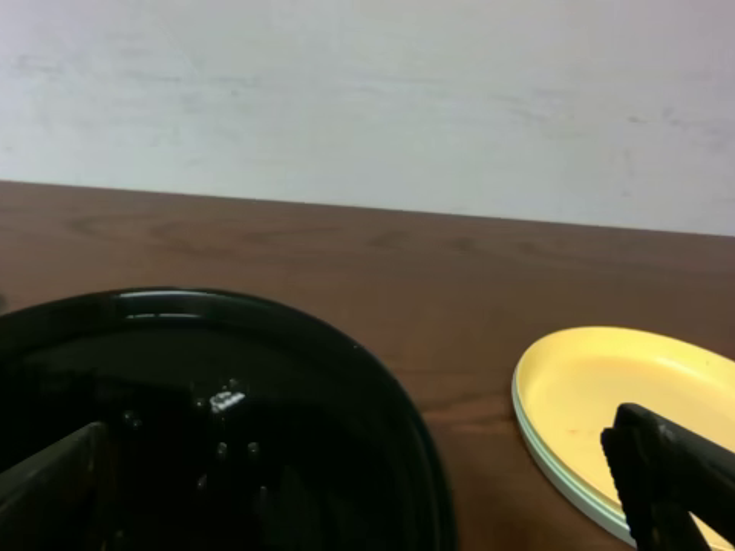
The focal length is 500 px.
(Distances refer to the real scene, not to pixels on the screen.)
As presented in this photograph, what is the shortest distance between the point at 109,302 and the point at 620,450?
0.372 m

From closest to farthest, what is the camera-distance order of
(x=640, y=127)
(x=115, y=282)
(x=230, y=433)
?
(x=230, y=433), (x=115, y=282), (x=640, y=127)

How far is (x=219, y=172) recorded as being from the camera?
0.601m

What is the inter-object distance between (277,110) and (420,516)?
1.502ft

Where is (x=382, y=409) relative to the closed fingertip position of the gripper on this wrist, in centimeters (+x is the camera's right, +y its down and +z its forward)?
(1.3, 4.8, 21.3)

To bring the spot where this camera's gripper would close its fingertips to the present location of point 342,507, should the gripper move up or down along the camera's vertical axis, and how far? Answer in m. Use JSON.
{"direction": "down", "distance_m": 0.086}

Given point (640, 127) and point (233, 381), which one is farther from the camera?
point (640, 127)

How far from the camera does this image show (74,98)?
0.564 meters

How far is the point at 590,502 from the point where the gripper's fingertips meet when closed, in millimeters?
221

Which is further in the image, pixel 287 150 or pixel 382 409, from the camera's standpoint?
pixel 287 150

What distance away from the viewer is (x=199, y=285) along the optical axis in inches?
17.07

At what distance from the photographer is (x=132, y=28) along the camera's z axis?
20.65 inches

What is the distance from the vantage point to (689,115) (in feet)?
1.807

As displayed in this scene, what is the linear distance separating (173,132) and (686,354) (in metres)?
0.559

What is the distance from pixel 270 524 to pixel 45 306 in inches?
9.52

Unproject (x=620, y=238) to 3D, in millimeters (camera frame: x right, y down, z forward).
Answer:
(299, -44, 595)

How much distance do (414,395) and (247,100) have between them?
15.51 inches

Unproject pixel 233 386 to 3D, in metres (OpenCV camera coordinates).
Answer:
(-0.087, 0.072, 0.320)

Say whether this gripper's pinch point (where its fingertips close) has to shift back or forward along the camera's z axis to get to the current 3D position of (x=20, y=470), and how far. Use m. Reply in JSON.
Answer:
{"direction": "back", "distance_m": 0.023}

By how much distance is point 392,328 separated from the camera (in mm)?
404

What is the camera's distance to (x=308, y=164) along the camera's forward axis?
593 mm

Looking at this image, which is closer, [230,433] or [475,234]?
[230,433]

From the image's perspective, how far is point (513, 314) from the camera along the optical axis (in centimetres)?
43.4

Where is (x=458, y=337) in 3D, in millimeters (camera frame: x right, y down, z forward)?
(73, 50, 401)

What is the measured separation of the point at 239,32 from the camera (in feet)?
1.716

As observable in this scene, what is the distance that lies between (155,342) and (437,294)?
9.47 inches

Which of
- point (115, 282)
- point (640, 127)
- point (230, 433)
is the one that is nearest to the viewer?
point (230, 433)
